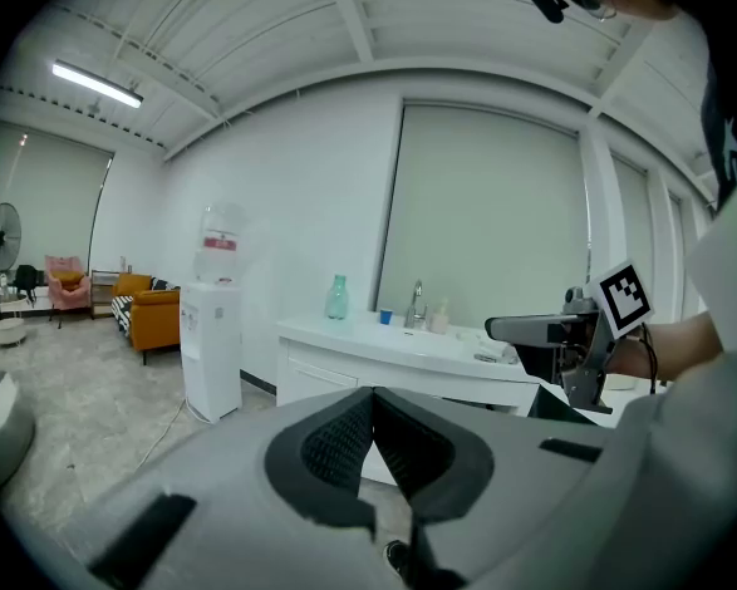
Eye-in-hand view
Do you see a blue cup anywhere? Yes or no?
yes
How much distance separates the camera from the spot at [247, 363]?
55 inches
